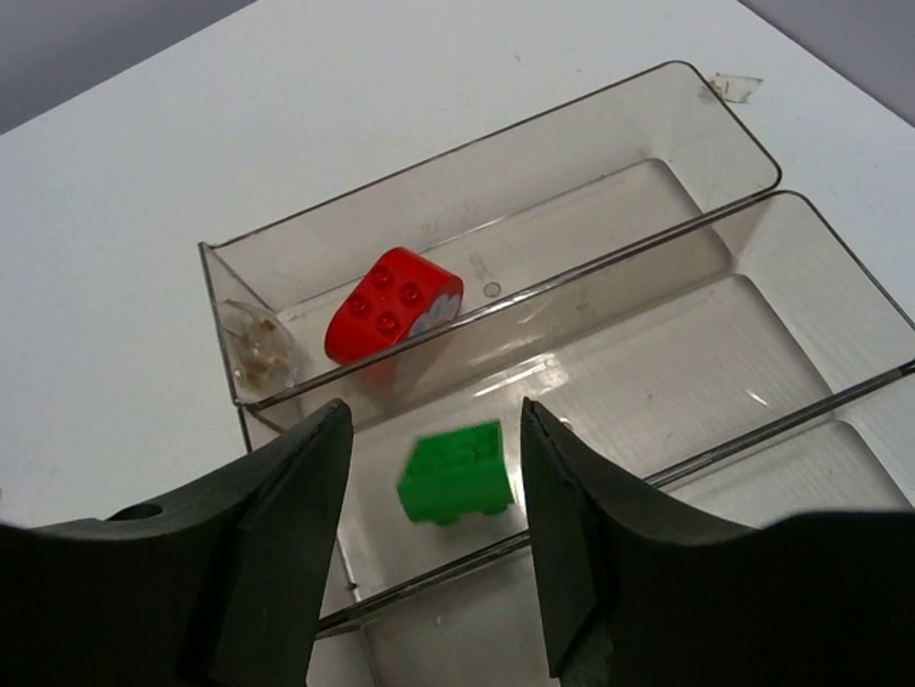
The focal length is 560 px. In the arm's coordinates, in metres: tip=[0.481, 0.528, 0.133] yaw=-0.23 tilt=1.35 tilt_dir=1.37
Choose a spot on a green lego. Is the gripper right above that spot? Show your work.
Green lego: pixel (452, 478)
Going straight down, the gripper lands at: (459, 469)
Gap right in the picture ≈ -0.002 m
Gap up in the picture ≈ -0.003 m
Picture right, in the arm's axes = (cos(yaw), sin(yaw)) = (cos(-0.23), sin(-0.23)) = (0.974, -0.228)
Picture up, in the arm's axes = (-sin(yaw), cos(yaw)) = (0.228, 0.974)
Move = gap right · picture right + gap up · picture up = -0.002 · (0.974, -0.228) + (-0.003) · (0.228, 0.974) = (-0.003, -0.002) m
Target = tip + move = (0.481, 0.528) + (-0.003, -0.002) = (0.478, 0.526) m
Length of the move = √((-0.003)² + (-0.002)²) = 0.004 m
Lined up (within 0.02 m)? 0.004 < 0.02, so yes
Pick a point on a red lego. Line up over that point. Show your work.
Red lego: pixel (405, 296)
Going straight down, the gripper lands at: (459, 469)
Gap right in the picture ≈ -0.023 m
Gap up in the picture ≈ 0.074 m
Picture right, in the arm's axes = (cos(yaw), sin(yaw)) = (cos(-0.23), sin(-0.23)) = (0.974, -0.228)
Picture up, in the arm's axes = (-sin(yaw), cos(yaw)) = (0.228, 0.974)
Move = gap right · picture right + gap up · picture up = -0.023 · (0.974, -0.228) + 0.074 · (0.228, 0.974) = (-0.006, 0.077) m
Target = tip + move = (0.481, 0.528) + (-0.006, 0.077) = (0.475, 0.605) m
Length of the move = √((-0.006)² + 0.077²) = 0.077 m
Lined up before moving (within 0.02 m)? 0.077 ≥ 0.02, so no
